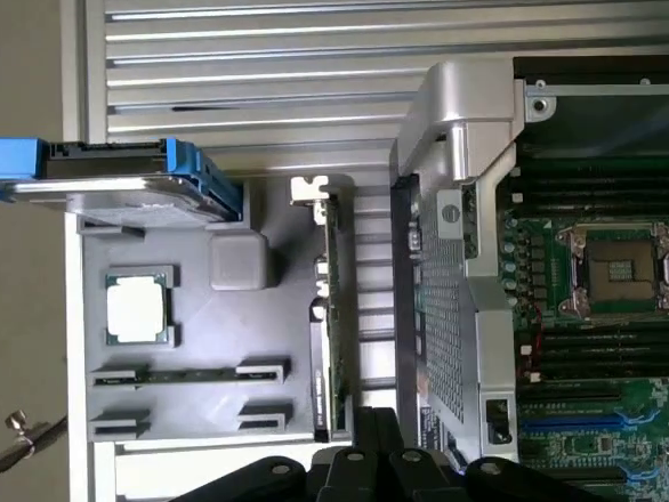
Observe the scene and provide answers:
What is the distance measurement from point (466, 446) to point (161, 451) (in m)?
0.260

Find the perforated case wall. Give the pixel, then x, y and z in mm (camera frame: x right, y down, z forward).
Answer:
(443, 340), at (65, 53, 266)

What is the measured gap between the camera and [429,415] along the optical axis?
0.345 metres

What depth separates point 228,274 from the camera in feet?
0.739

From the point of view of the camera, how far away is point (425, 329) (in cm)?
31.3

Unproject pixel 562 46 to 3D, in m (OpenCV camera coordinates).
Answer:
(0.199, -0.179, 0.387)

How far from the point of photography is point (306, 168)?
0.376 metres

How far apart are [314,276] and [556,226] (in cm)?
19.7

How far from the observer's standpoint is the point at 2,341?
48.05 inches

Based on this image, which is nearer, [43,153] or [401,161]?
[43,153]

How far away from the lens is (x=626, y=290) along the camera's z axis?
13.70 inches

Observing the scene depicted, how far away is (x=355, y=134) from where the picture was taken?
37.8cm

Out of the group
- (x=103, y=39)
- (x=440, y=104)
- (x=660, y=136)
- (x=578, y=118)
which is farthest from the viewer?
(x=103, y=39)

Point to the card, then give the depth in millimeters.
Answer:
(335, 317), 295 millimeters

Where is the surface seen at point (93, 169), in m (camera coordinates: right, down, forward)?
(-0.117, -0.040, 0.218)

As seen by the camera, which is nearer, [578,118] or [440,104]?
[440,104]

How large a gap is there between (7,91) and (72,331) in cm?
117.4

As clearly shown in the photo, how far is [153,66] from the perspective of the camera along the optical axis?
38.1cm

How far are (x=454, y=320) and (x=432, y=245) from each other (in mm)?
64
